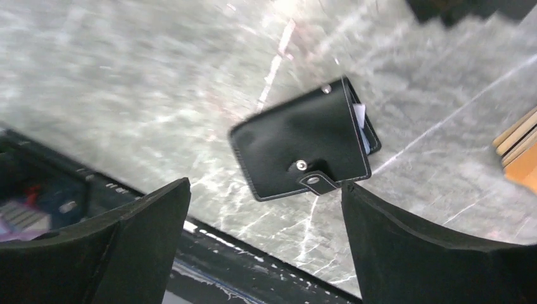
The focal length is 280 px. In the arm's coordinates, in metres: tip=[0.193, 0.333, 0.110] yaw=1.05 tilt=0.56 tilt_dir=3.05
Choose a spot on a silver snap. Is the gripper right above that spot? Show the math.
Silver snap: pixel (301, 164)
Going straight down, the gripper lands at: (292, 138)
Error right in the image ≈ 0.009 m
Error up in the image ≈ -0.021 m
Image right, in the arm's axes = (cos(yaw), sin(yaw)) = (cos(1.05), sin(1.05)) = (0.498, 0.867)
Image up, in the arm's axes = (-sin(yaw), cos(yaw)) = (-0.867, 0.498)
Move = error right × image right + error up × image up = 0.009 × (0.498, 0.867) + (-0.021) × (-0.867, 0.498) = (0.023, -0.003) m
Goal = tip + move = (0.193, 0.333) + (0.023, -0.003) = (0.216, 0.330) m
Distance to move = √(0.023² + (-0.003)²) = 0.023 m
Lined up (within 0.02 m)? 0.023 ≥ 0.02, so no
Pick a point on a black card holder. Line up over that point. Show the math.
Black card holder: pixel (299, 147)
Going straight down, the gripper lands at: (292, 138)
Error right in the image ≈ 0.006 m
Error up in the image ≈ -0.007 m
Image right, in the arm's axes = (cos(yaw), sin(yaw)) = (cos(1.05), sin(1.05)) = (0.498, 0.867)
Image up, in the arm's axes = (-sin(yaw), cos(yaw)) = (-0.867, 0.498)
Move = error right × image right + error up × image up = 0.006 × (0.498, 0.867) + (-0.007) × (-0.867, 0.498) = (0.009, 0.002) m
Goal = tip + move = (0.193, 0.333) + (0.009, 0.002) = (0.202, 0.335) m
Distance to move = √(0.009² + 0.002²) = 0.009 m
Lined up to begin with (within 0.02 m)? 0.009 < 0.02, so yes
